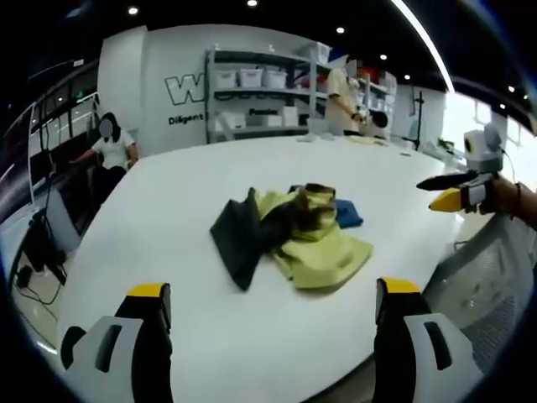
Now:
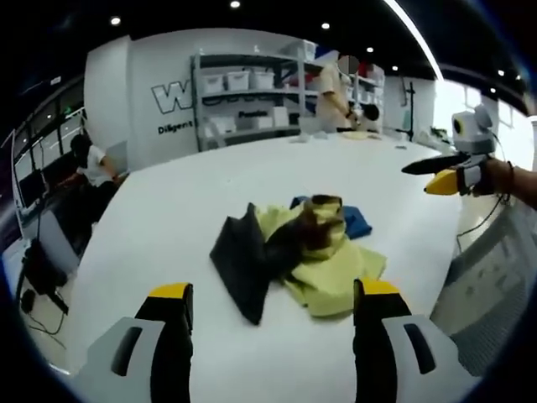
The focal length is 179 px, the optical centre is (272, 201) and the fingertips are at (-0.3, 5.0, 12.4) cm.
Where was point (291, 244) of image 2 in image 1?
[283, 222]
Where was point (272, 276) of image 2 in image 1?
[263, 250]
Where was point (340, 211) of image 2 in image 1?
[332, 200]
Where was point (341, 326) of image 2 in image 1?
[325, 300]
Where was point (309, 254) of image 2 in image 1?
[299, 235]
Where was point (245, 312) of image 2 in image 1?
[235, 279]
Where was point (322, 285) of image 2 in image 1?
[308, 261]
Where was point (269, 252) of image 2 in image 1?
[264, 229]
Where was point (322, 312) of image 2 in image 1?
[306, 285]
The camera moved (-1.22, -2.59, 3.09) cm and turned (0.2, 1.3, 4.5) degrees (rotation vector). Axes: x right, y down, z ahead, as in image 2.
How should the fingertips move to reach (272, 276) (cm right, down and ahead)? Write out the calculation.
Match in image 1: (263, 250)
Lens distortion: too large to triangulate
Depth by eye ≈ 22.8 cm
Right of the camera ≈ 0.0 cm
Down from the camera ≈ 10.3 cm
Offset = (right, down, depth) - fingertips = (0.0, 10.3, 22.8) - (-0.3, 5.0, 12.4) = (0.3, 5.3, 10.4) cm
Would the fingertips close on that exact spot? no
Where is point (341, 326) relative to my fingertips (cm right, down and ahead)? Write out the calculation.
Match in image 1: (325, 300)
Lens distortion: too large to triangulate
Depth by eye ≈ 15.8 cm
Right of the camera ≈ 8.1 cm
Down from the camera ≈ 14.5 cm
Offset = (right, down, depth) - fingertips = (8.1, 14.5, 15.8) - (-0.3, 5.0, 12.4) = (8.4, 9.5, 3.4) cm
Would the fingertips close on that exact spot? no
